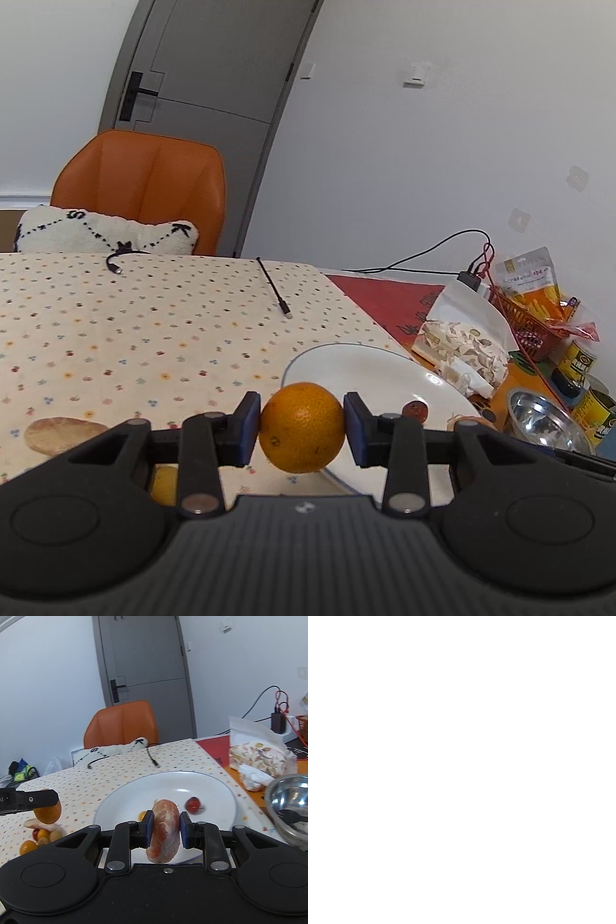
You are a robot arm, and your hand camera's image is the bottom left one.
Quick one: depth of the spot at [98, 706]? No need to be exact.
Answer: Around 166 centimetres
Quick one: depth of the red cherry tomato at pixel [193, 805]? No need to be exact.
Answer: Around 26 centimetres
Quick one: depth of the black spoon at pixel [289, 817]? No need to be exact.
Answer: Around 19 centimetres
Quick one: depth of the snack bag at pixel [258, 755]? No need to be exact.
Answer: Around 30 centimetres
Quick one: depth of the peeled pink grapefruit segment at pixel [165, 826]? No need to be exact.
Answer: Around 12 centimetres
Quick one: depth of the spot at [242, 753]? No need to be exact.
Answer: Around 34 centimetres
